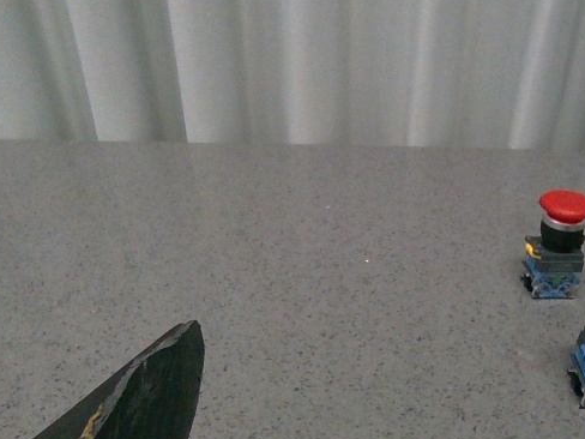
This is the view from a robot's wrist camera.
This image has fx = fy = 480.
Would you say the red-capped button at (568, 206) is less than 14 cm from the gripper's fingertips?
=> nope
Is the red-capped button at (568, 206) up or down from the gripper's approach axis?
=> down
